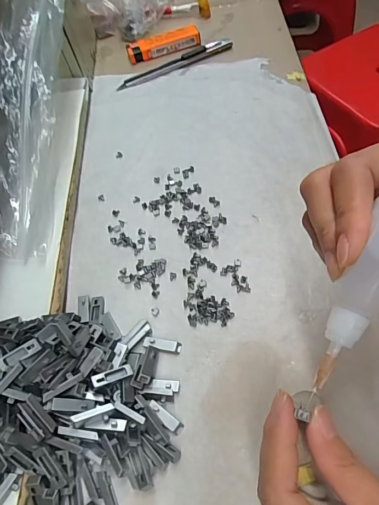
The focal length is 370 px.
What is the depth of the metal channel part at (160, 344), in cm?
24.5
